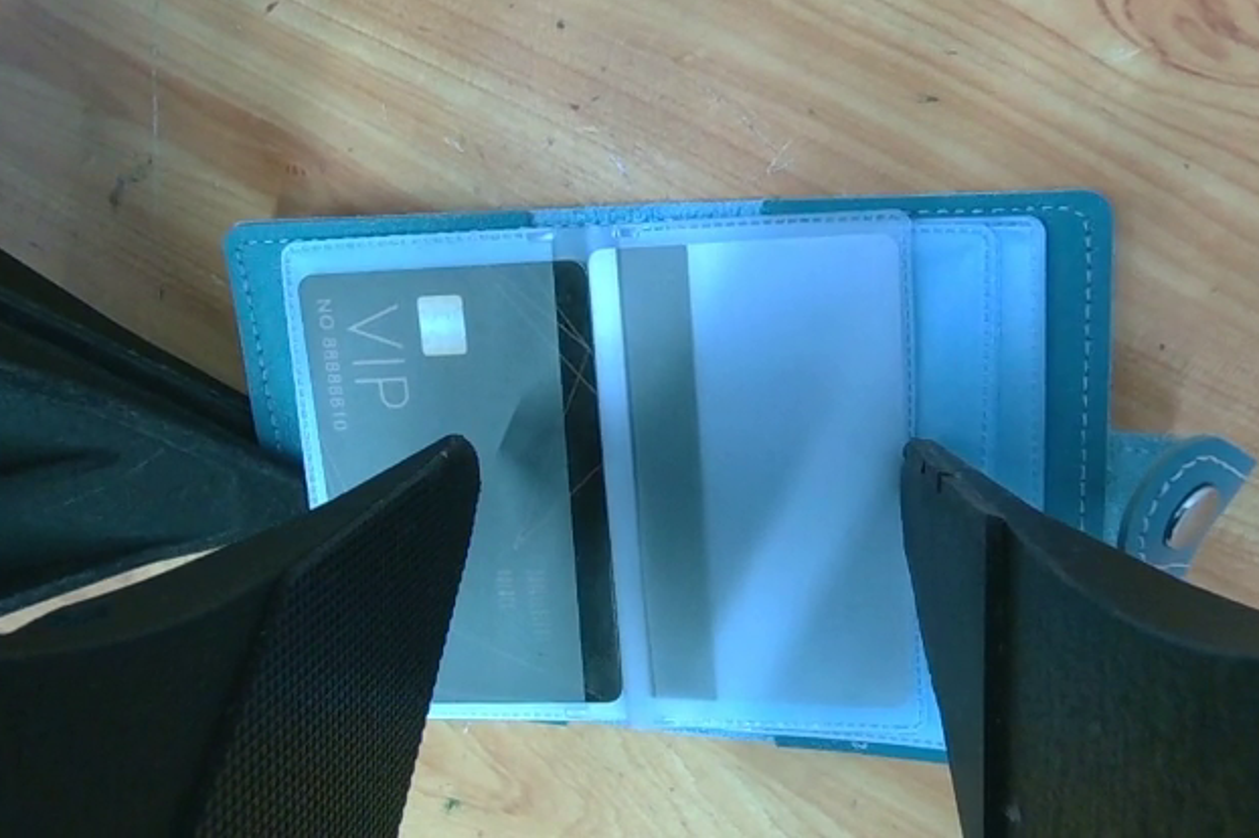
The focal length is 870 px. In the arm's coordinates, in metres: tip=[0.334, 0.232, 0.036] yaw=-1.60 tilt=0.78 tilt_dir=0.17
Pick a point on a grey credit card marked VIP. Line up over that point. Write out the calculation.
Grey credit card marked VIP: pixel (448, 383)
Spot straight below the gripper: (696, 453)
Offset right in the picture ≈ -0.045 m
Offset up in the picture ≈ 0.012 m
Picture right, in the arm's axes = (cos(yaw), sin(yaw)) = (cos(-1.60), sin(-1.60)) = (-0.029, -1.000)
Picture up, in the arm's axes = (-sin(yaw), cos(yaw)) = (1.000, -0.029)
Move = offset right * picture right + offset up * picture up = -0.045 * (-0.029, -1.000) + 0.012 * (1.000, -0.029) = (0.013, 0.045) m
Goal = tip + move = (0.334, 0.232) + (0.013, 0.045) = (0.347, 0.277) m
Length of the move = sqrt(0.013^2 + 0.045^2) = 0.047 m
Already lined up (within 0.02 m)? 0.047 >= 0.02, so no
